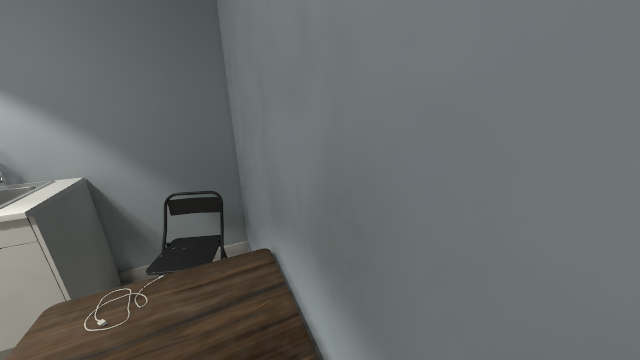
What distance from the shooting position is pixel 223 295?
79.0 centimetres

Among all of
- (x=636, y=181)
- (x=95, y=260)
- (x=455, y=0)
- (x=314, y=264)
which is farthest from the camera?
(x=95, y=260)

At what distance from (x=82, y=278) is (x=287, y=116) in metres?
1.79

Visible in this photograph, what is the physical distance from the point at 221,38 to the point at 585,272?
2136mm

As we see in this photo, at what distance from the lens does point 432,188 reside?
0.718 feet

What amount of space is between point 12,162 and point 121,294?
1.49 m

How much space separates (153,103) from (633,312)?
2.15 meters

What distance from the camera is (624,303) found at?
12.1cm

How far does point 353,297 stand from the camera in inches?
15.76

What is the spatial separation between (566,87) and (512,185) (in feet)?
0.21

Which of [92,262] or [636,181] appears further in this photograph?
[92,262]

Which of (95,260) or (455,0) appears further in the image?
(95,260)

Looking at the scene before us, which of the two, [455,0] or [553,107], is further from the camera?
[455,0]

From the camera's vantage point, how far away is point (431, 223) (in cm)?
22.6

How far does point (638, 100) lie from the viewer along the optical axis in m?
0.11

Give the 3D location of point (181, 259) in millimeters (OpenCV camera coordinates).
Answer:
(-873, 501, 1445)

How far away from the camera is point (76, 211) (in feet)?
4.79

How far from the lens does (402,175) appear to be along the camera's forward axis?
0.826ft

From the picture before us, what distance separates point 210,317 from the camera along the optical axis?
0.71 metres

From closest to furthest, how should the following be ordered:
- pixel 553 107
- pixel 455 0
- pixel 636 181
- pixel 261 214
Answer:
pixel 636 181 < pixel 553 107 < pixel 455 0 < pixel 261 214

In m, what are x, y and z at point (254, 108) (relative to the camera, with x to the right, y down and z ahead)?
(-0.274, -0.299, 0.960)

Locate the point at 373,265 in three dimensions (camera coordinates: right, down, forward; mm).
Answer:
(77, 123, 329)

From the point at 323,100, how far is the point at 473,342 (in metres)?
0.36
